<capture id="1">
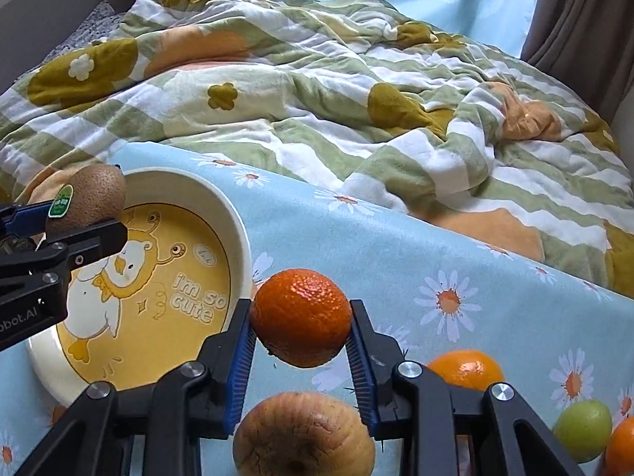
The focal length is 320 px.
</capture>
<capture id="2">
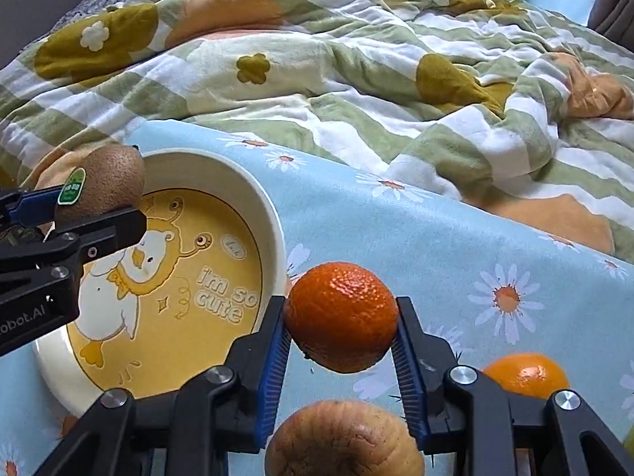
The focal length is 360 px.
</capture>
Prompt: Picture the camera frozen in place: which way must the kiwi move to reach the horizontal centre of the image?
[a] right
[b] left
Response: [a]

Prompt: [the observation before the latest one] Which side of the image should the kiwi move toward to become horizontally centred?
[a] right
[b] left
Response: [a]

